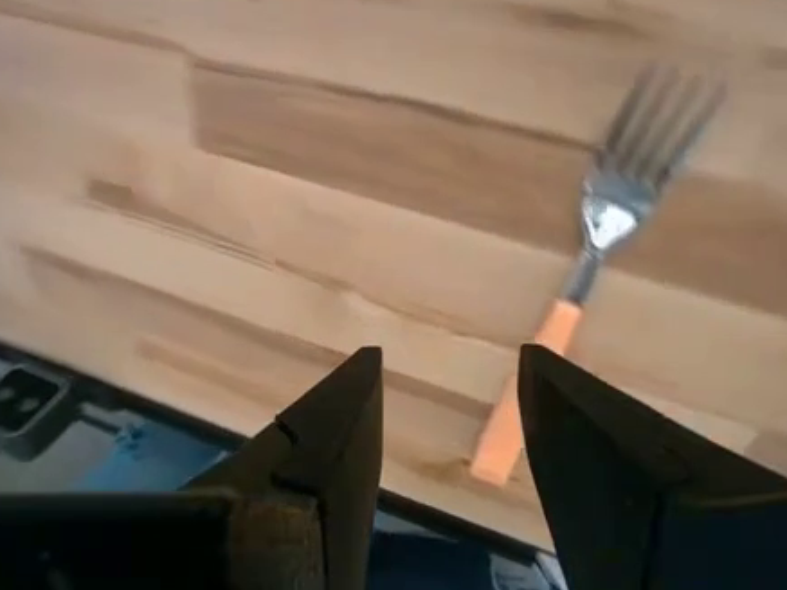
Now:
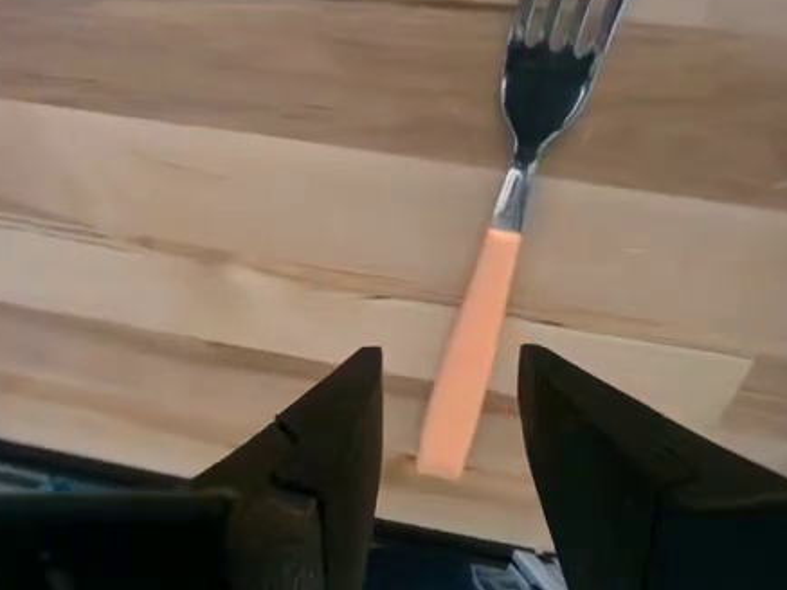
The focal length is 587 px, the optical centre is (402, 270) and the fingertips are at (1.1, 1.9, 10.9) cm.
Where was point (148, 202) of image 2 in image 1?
[295, 238]
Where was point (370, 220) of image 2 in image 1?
[464, 278]
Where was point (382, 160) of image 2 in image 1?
[482, 238]
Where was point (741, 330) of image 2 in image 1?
[749, 403]
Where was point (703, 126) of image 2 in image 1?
[737, 250]
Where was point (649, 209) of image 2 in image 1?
[687, 304]
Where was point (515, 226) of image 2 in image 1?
[578, 301]
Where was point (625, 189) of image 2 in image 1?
[670, 287]
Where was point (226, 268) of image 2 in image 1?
[344, 295]
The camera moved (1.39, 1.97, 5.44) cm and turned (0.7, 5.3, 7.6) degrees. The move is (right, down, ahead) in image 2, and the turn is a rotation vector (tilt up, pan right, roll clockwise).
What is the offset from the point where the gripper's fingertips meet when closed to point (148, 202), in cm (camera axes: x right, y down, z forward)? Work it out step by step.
Same point in image 1: (295, 238)
Lens distortion: small
Without the rotation = (295, 238) rotated by (-0.7, -5.3, -7.6) degrees = (235, 263)
Shift in x = 235 - 148 = 87 px
Pixels from centre = 235 - 402 = -167 px
Depth = (focal length × move right - pixels from centre × move ahead) / shift = (587 × 1.39 - (-167) × 5.44) / 87 = (815.93 - (-908.48)) / 87 = 1724.41 / 87 = 19.8 cm
Right of the camera = (x - centre x) × depth / focal length = (148 - 402) × 19.8 / 587 = -8.6 cm
Down from the camera = (y - centre y) × depth / focal length = (202 - 270) × 19.8 / 587 = -2.3 cm
From the fingertips = (right, down, depth) - fingertips = (-8.6, -2.3, 19.8) - (1.1, 1.9, 10.9) = (-9.7, -4.2, 8.9) cm
Would closing now pinch that exact spot? no
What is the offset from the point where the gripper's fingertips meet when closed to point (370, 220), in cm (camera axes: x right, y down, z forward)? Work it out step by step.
Same point in image 1: (464, 278)
Lens distortion: small
Without the rotation = (464, 278) rotated by (-0.7, -5.3, -7.6) degrees = (411, 280)
Shift in y = 280 - 220 = 60 px
Pixels from centre = 280 - 270 = 10 px
Depth = (focal length × move down - pixels from centre × move ahead) / shift = (587 × 1.97 - 10 × 5.44) / 60 = (1156.39 - 54.4) / 60 = 1101.99 / 60 = 18.4 cm
Right of the camera = (x - centre x) × depth / focal length = (370 - 402) × 18.4 / 587 = -1.0 cm
Down from the camera = (y - centre y) × depth / focal length = (220 - 270) × 18.4 / 587 = -1.6 cm
From the fingertips = (right, down, depth) - fingertips = (-1.0, -1.6, 18.4) - (1.1, 1.9, 10.9) = (-2.1, -3.5, 7.5) cm
Would closing now pinch that exact spot? no
